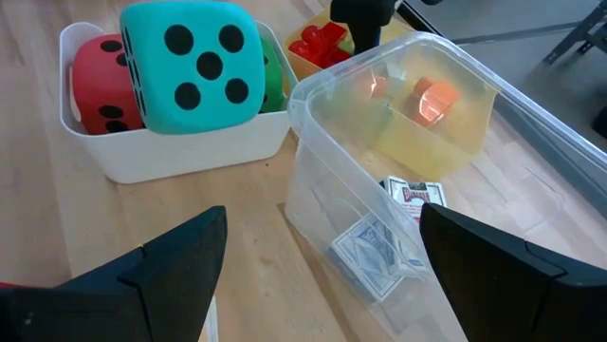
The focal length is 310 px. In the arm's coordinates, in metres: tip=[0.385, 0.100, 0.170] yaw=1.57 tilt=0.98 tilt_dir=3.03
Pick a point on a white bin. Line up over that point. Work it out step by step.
White bin: at (171, 142)
Where the gripper would land: (280, 315)
Offset right in the image ≈ -0.101 m
Offset up in the image ≈ 0.114 m
Image right, in the arm's axes = (cos(yaw), sin(yaw)) = (cos(1.57), sin(1.57)) = (0.001, 1.000)
Image up, in the arm's axes = (-sin(yaw), cos(yaw)) = (-1.000, 0.001)
Move = offset right * image right + offset up * image up = -0.101 * (0.001, 1.000) + 0.114 * (-1.000, 0.001) = (-0.114, -0.101) m
New position = tip + move = (0.385, 0.100) + (-0.114, -0.101) = (0.271, -0.001) m
Distance to move = sqrt((-0.114)^2 + (-0.101)^2) = 0.152 m
Lined up already (within 0.02 m)? 0.152 >= 0.02, so no
